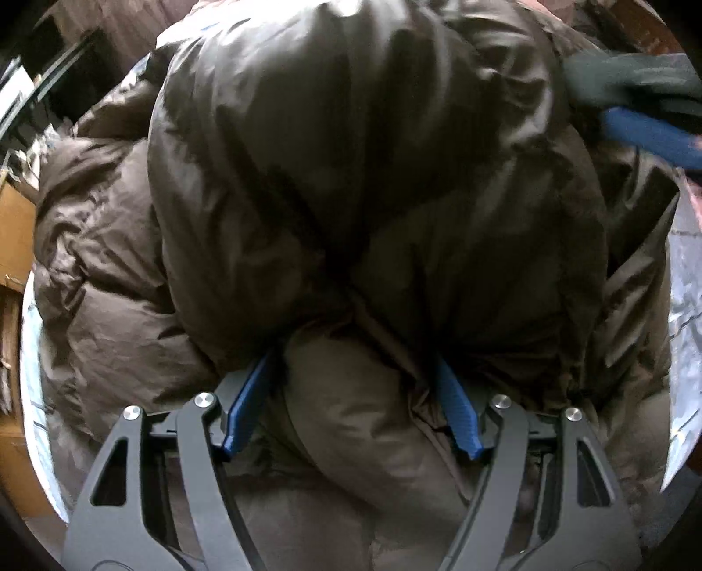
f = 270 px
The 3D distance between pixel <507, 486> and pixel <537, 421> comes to 3.4 cm.
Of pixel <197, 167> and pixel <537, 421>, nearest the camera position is pixel <537, 421>.
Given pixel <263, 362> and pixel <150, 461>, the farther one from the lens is pixel <263, 362>.
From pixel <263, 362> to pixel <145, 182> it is 19.9 cm.
